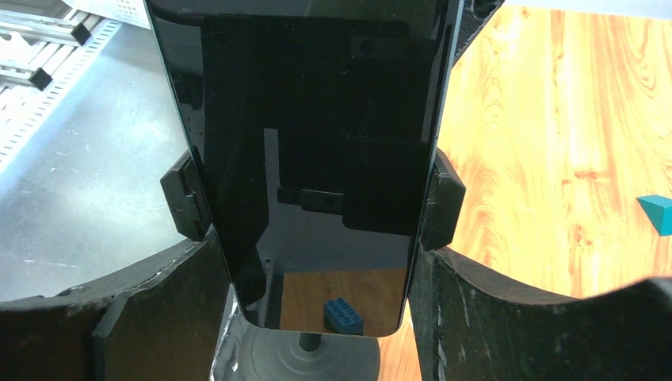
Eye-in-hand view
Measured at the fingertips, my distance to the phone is 7.8 cm.
